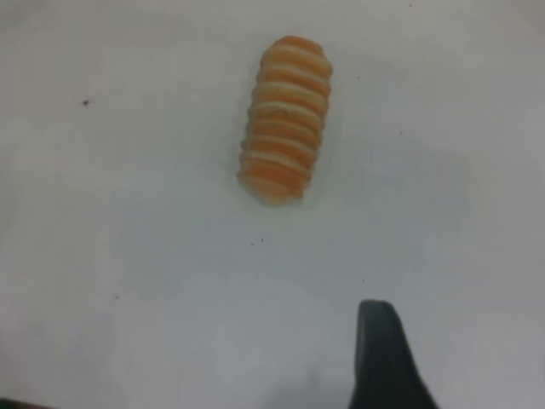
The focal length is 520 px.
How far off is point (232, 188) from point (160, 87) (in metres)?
0.11

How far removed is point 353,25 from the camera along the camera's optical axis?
48.7 centimetres

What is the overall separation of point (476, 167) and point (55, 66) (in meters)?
0.37

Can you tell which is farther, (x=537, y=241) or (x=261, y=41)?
(x=261, y=41)

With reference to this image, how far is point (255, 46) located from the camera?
1.555ft

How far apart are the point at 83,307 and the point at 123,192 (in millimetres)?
95

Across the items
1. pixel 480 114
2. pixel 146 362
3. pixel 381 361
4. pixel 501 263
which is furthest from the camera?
pixel 480 114

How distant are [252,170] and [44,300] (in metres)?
0.18

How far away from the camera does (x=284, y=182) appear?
15.48 inches

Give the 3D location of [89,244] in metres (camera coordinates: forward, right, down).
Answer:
(0.407, -0.139, 0.028)

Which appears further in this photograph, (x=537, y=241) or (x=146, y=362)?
(x=537, y=241)

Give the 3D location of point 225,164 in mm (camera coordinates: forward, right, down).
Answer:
(435, -36, -37)

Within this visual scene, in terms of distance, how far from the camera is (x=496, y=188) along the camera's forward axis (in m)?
0.44

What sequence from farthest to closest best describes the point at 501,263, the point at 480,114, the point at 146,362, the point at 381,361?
the point at 480,114 → the point at 501,263 → the point at 146,362 → the point at 381,361

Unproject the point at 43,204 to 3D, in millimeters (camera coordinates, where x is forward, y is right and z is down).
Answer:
(416, -179, -3)

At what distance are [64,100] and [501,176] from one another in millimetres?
378

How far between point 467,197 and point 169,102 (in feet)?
0.87

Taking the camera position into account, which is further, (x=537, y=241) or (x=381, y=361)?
(x=537, y=241)

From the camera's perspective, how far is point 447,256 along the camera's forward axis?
0.42m

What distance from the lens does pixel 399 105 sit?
463 millimetres

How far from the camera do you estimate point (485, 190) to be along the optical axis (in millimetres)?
441

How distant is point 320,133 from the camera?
16.78 inches

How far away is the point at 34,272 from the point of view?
1.307ft
